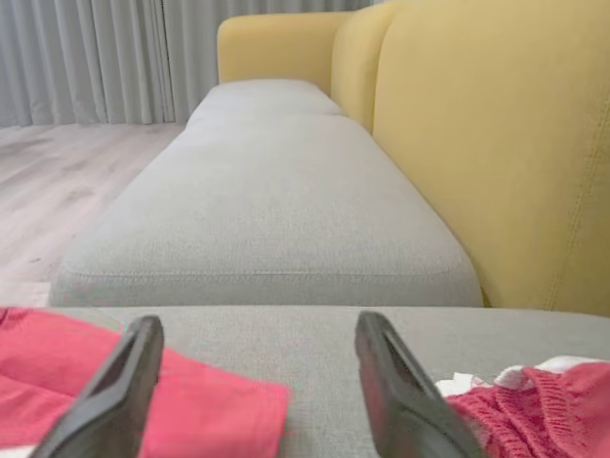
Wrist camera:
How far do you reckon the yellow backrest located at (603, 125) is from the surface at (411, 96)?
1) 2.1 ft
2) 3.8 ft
1
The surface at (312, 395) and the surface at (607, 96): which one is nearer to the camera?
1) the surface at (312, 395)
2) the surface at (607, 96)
1
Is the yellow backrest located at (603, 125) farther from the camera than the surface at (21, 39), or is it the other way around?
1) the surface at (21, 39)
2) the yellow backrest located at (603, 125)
1
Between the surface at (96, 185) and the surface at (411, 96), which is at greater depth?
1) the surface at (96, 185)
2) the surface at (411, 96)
1
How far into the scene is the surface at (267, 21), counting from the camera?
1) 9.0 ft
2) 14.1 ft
1
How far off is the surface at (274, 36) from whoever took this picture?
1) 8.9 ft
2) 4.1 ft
1
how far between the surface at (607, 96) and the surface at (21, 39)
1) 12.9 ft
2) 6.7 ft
1
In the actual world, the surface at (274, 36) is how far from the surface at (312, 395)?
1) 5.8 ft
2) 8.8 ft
2
